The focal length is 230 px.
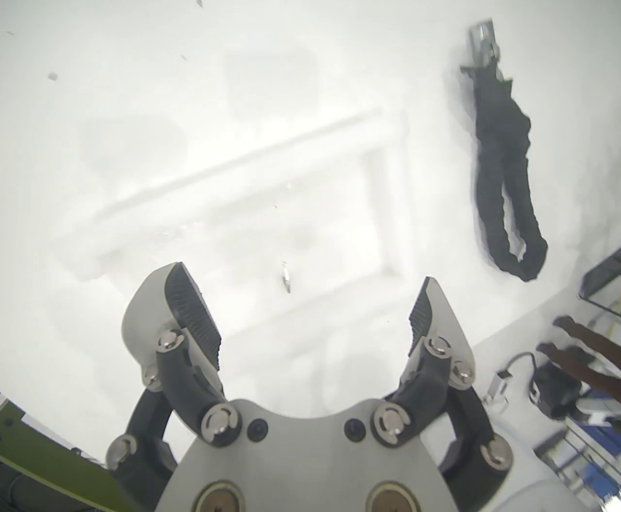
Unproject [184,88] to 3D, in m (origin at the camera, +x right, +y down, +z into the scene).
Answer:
(-0.083, -0.123, 0.157)

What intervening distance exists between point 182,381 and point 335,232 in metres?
0.175

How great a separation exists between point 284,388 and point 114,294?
0.216 metres

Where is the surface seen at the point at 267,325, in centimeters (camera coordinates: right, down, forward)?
(-3.7, 6.5, 24.3)

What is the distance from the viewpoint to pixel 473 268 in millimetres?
295

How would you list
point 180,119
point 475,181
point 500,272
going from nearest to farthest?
point 180,119, point 475,181, point 500,272

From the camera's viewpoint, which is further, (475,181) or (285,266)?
(475,181)

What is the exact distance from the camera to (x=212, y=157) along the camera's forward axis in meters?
0.174

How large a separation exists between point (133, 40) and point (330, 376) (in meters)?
0.373

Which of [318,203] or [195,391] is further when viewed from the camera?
[318,203]

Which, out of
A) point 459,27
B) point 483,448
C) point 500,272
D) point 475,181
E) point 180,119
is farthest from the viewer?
point 500,272

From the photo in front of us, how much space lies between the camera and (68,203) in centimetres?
16.1

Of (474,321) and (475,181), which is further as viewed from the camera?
(474,321)

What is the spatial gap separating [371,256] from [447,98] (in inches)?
6.43

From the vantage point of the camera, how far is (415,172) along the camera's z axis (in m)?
0.226

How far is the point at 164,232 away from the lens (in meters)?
0.180

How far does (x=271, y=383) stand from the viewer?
0.929 ft

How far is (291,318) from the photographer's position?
0.818 ft

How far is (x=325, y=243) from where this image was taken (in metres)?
0.221

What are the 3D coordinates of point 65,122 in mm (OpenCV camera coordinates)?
(-164, -97, 145)

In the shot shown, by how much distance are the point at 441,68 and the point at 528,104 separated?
0.413 feet

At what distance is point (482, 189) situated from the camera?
0.796 feet

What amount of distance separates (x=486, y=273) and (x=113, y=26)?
17.40 inches
